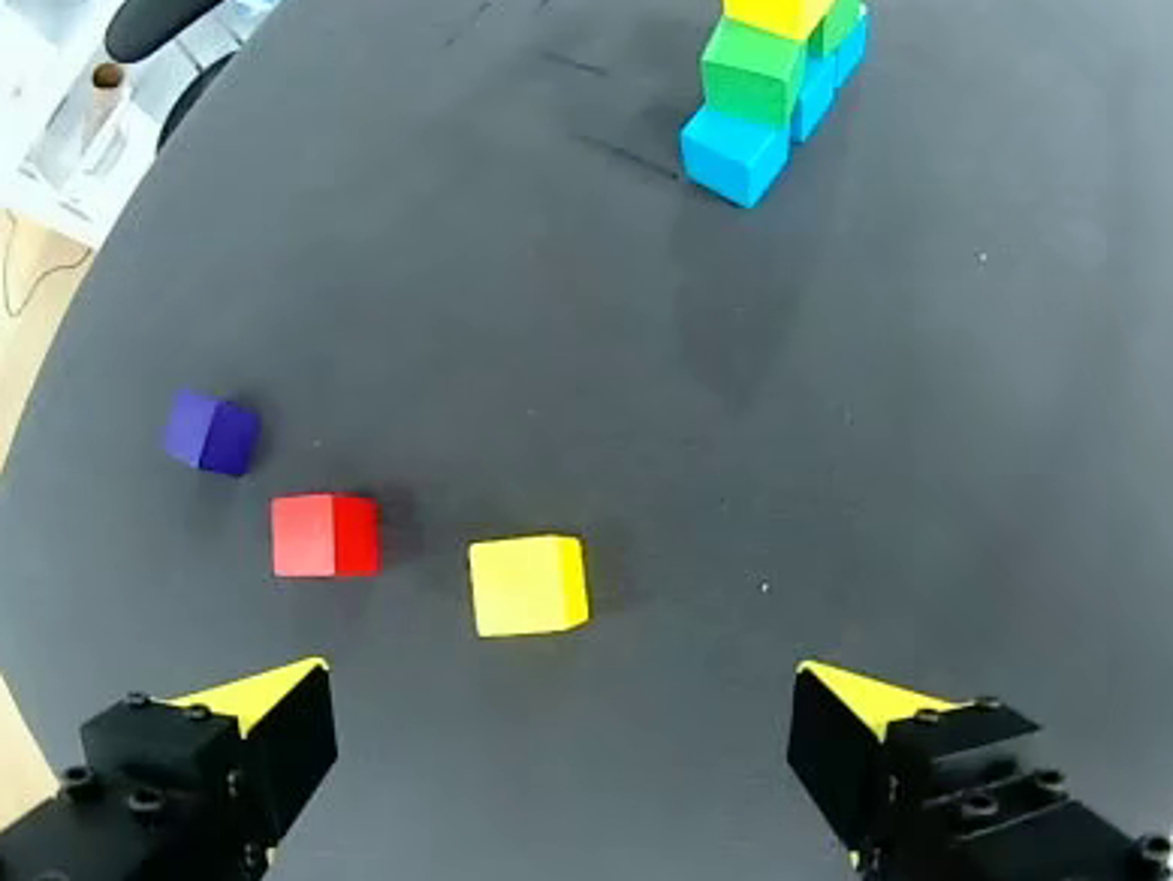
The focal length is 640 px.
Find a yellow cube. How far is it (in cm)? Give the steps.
Location: (532, 583)
Edges: (524, 537), (533, 633)
Size in the image = sqrt((533 - 524)^2 + (633 - 537)^2) = 96 px
True size: about 3.0 cm
Distance = focal length * true size / size in the image = 640 * 3.0 / 96 = 20.0 cm
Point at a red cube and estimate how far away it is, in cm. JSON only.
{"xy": [324, 532], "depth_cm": 21.8}
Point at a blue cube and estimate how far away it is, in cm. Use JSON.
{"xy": [731, 155], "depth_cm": 20.2}
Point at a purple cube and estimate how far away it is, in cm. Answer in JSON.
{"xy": [209, 432], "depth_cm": 24.5}
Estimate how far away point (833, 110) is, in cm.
22.3
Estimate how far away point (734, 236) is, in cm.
22.5
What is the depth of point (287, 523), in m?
0.22
